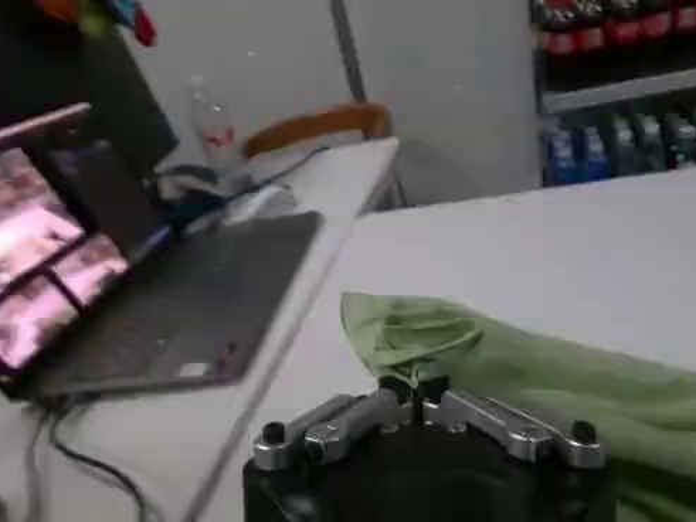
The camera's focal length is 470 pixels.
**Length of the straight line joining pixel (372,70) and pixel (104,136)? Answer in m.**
1.331

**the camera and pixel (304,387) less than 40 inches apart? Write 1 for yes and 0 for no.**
1

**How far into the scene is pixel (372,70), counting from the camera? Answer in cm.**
182.5

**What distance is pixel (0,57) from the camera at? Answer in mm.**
641

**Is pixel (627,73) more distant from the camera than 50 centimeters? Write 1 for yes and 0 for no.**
1

